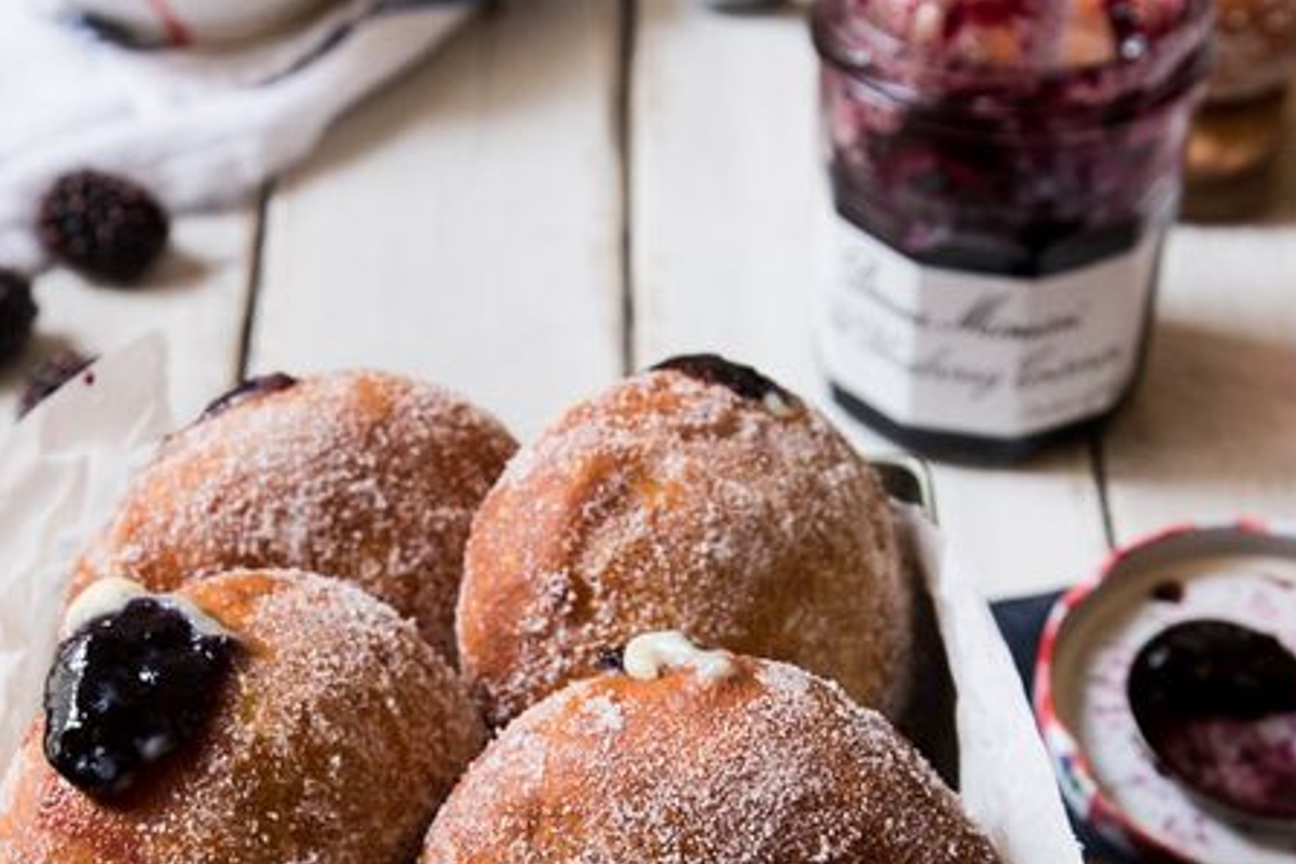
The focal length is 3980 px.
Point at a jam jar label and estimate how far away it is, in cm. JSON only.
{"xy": [978, 337], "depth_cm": 77.6}
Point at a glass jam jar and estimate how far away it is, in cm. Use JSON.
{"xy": [998, 158], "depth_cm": 73.6}
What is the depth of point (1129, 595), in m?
0.73
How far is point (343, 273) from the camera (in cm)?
87.4
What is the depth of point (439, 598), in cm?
59.0
